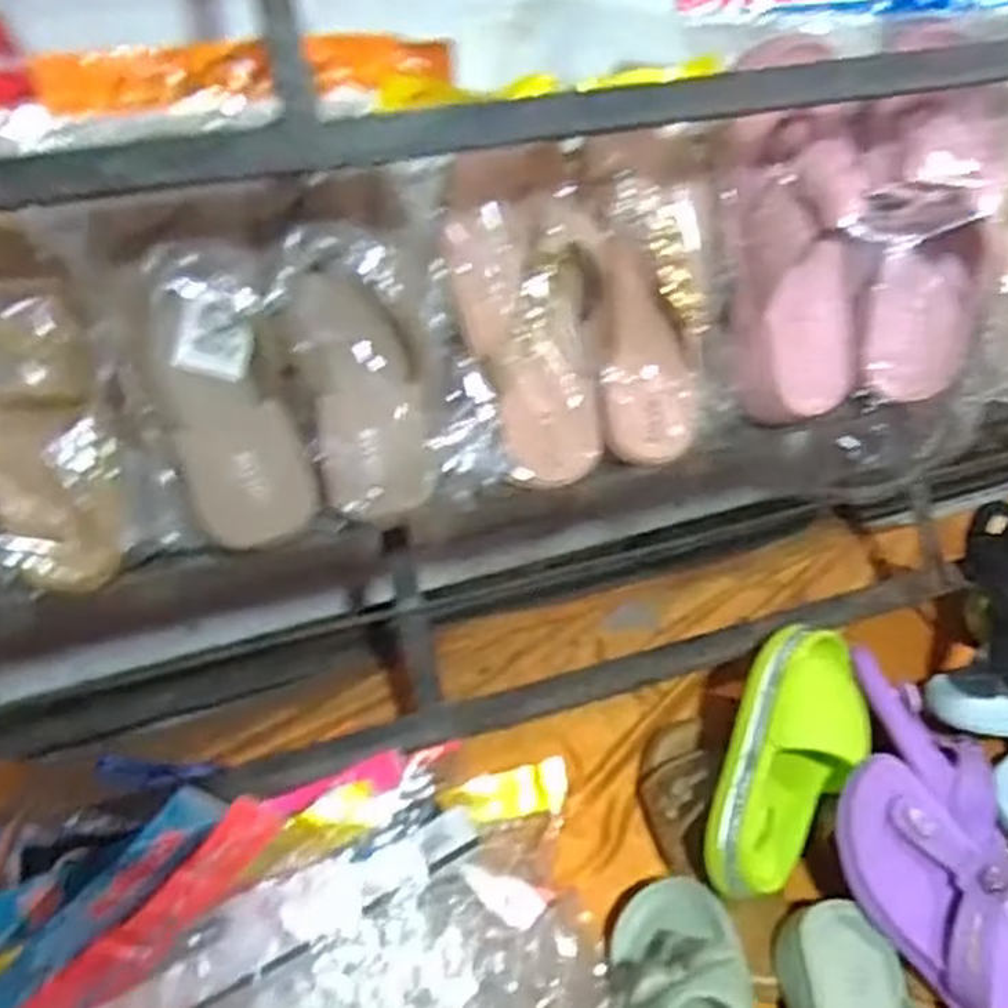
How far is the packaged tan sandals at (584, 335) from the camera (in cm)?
65.1
